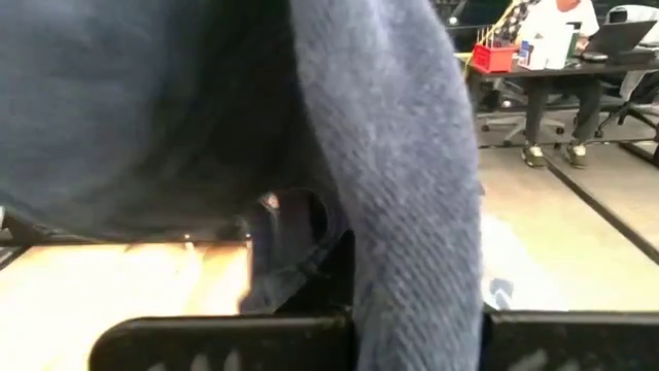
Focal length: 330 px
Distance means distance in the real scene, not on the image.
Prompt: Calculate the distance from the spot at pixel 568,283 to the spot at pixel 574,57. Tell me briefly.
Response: Looks like 145cm.

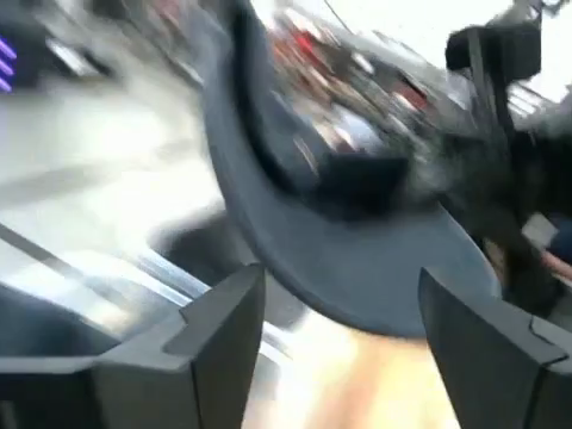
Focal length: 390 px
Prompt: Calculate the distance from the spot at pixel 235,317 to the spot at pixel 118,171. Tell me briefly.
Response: Looks like 286cm.

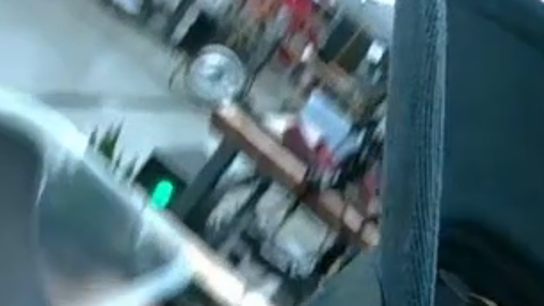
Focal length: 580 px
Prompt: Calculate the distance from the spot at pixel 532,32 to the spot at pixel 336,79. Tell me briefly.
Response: Looks like 499cm.

